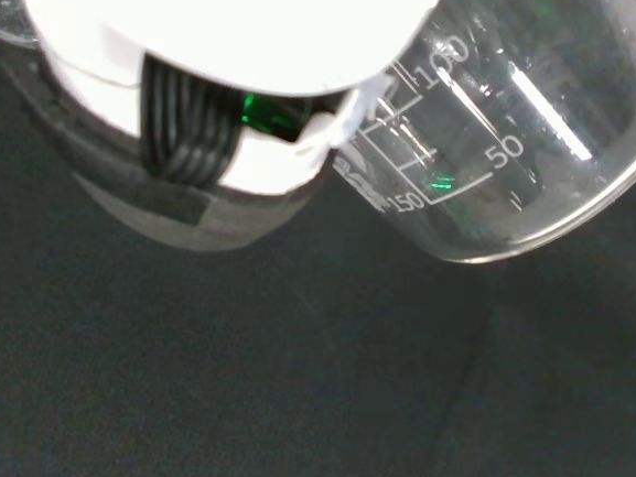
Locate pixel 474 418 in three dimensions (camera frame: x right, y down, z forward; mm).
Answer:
(79, 91, 340)

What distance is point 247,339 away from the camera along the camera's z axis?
269mm

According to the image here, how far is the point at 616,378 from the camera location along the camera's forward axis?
1.324 feet

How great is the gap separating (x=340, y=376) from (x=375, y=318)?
30 mm

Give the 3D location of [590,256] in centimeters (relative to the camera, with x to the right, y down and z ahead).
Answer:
(15.5, 1.0, 38.4)

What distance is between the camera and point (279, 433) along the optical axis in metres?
0.279

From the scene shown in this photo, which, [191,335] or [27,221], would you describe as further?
[191,335]

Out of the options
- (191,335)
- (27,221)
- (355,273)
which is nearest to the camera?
(27,221)

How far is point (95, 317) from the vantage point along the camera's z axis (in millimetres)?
237

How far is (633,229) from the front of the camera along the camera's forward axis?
40.5cm

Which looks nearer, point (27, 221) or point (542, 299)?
point (27, 221)

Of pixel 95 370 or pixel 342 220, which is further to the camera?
pixel 342 220

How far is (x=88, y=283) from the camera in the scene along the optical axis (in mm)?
235

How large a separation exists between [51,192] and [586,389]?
30.9 cm

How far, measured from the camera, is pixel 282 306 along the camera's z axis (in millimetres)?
277

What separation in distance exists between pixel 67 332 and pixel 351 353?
0.120m

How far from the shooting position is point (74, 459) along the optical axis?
0.235 m

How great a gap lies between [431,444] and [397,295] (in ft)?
0.251

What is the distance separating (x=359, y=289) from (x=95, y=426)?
0.121 metres

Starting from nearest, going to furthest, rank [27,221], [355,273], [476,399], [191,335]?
[27,221] → [191,335] → [355,273] → [476,399]

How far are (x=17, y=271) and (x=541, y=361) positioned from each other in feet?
0.879

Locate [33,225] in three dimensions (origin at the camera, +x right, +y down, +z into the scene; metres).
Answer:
(-0.094, -0.004, 0.225)

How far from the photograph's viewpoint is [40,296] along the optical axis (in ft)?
0.744
